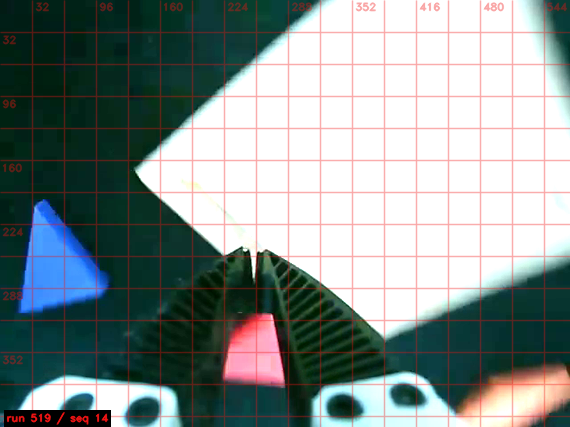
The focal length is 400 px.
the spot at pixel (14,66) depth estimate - 4.9 inches
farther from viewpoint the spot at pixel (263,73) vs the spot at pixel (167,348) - The spot at pixel (263,73)
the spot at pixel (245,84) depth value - 4.9 inches
